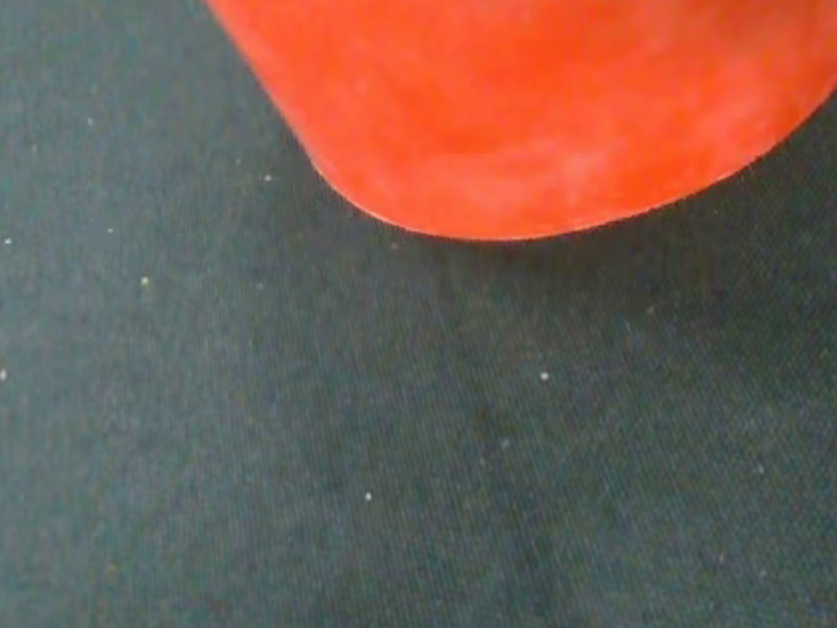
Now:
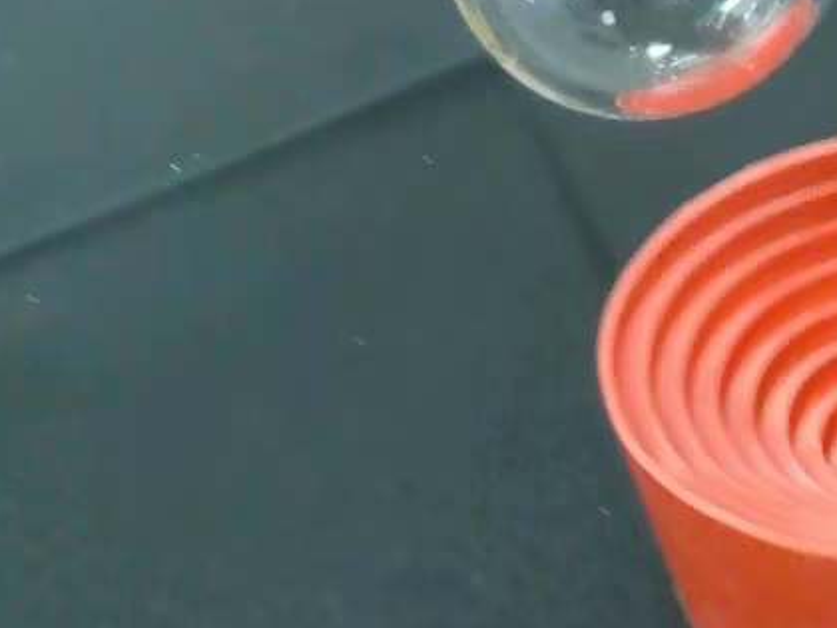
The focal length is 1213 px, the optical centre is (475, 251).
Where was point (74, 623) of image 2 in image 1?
out of view
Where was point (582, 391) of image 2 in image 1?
out of view
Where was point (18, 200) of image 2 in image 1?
out of view
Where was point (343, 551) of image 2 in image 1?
out of view
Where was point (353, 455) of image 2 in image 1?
out of view
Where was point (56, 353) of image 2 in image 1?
out of view
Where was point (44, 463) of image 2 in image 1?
out of view
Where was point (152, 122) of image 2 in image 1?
out of view
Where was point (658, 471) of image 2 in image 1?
out of view
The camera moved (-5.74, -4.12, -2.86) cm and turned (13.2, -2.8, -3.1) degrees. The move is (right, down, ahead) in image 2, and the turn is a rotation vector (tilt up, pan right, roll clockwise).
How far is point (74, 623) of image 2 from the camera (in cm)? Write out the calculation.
In image 1: out of view, so can't triangulate
Depth ~ 27.0 cm
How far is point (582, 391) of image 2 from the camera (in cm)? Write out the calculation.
In image 1: out of view, so can't triangulate
Depth ~ 27.3 cm
